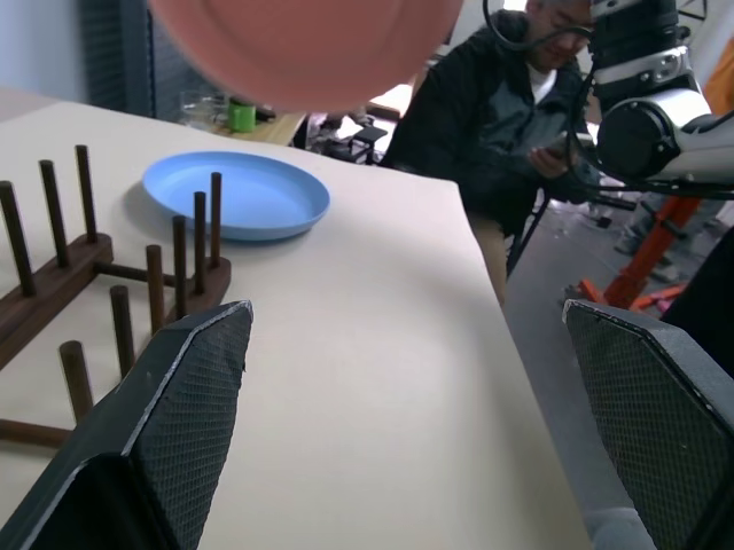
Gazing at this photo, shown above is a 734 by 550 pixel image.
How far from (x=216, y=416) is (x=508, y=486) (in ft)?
0.783

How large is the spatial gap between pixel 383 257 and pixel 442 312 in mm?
95

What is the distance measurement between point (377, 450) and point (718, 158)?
1.074 ft

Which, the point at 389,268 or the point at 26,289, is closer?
the point at 26,289

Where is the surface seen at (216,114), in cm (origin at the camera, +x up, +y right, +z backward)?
(44.9, -40.0, -119.7)

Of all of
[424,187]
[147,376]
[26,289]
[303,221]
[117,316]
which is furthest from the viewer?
[424,187]

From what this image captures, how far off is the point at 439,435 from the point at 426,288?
0.575 ft

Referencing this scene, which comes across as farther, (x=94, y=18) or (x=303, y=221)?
(x=94, y=18)

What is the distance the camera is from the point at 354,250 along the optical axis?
46.8 centimetres

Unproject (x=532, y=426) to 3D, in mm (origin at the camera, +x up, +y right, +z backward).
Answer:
(-101, 116, -314)

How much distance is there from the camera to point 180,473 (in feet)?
0.220

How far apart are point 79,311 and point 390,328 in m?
0.229

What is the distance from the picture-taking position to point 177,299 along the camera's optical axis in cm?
29.7

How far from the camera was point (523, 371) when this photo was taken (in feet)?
1.188

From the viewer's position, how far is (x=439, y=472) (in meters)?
0.266

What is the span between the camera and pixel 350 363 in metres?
0.328

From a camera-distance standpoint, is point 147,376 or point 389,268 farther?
point 389,268

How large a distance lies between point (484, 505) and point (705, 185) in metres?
0.306

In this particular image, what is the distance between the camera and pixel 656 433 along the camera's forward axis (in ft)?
0.234

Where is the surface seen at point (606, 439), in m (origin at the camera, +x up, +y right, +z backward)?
(-0.030, 0.045, -0.085)

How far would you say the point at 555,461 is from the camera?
0.291 metres

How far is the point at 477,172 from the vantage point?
1043 mm

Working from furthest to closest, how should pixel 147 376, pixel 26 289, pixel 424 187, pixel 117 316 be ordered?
pixel 424 187
pixel 26 289
pixel 117 316
pixel 147 376
